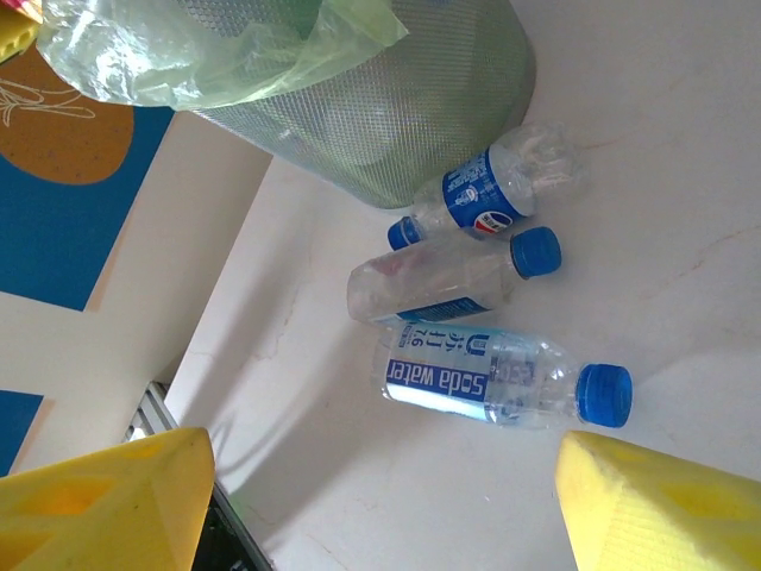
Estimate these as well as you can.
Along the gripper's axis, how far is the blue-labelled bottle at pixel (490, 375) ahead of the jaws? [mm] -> About 147mm.
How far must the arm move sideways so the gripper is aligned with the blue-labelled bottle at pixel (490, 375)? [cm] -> Approximately 6.1cm to the right.
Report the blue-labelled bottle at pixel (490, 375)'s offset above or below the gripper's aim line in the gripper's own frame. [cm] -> It's 9.3cm down.
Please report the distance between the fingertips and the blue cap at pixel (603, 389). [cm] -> I estimate 18.2cm.
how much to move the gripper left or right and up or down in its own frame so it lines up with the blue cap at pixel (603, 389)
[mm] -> It's 112mm to the right and 81mm down in the gripper's frame.
